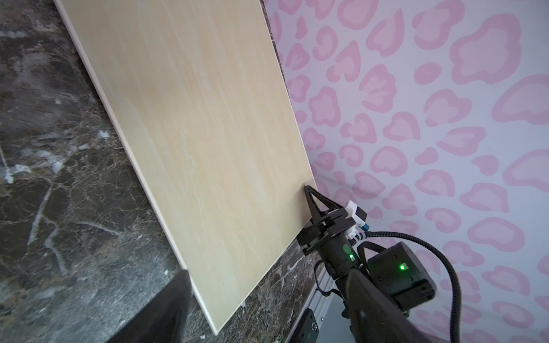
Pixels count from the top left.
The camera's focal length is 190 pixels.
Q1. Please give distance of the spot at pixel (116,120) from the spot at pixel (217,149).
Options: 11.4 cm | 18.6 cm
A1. 11.4 cm

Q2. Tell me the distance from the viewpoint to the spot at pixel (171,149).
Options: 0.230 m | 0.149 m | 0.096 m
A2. 0.230 m

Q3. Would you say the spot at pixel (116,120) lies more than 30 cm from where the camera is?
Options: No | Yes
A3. No

